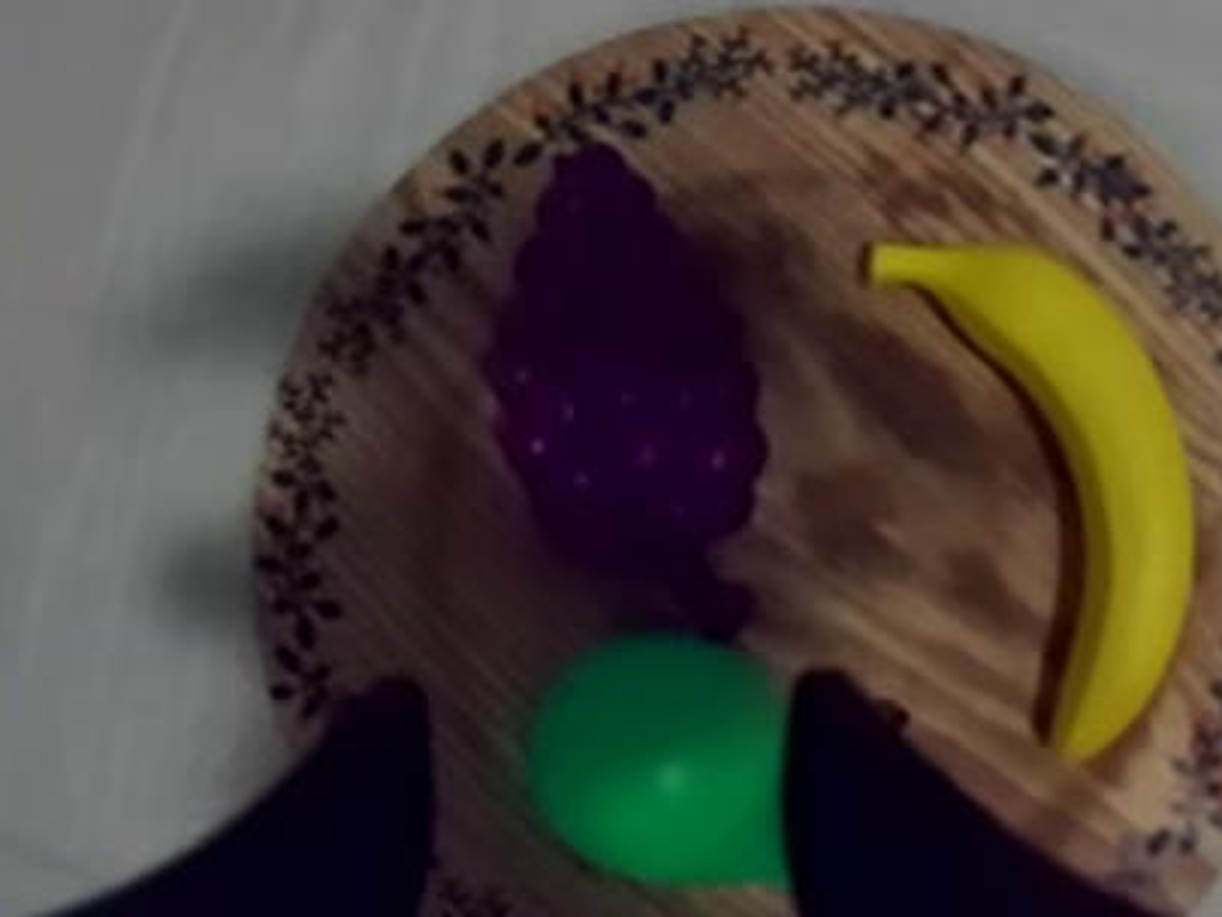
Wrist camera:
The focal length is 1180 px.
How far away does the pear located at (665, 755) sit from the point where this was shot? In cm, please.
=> approx. 25.6 centimetres
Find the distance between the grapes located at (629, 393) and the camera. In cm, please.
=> approx. 26.8 centimetres
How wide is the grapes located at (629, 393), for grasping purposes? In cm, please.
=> approx. 6.1 centimetres
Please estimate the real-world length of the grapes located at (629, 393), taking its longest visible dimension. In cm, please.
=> approx. 11.6 centimetres
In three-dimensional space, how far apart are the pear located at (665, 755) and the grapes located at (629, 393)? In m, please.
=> approx. 0.082 metres
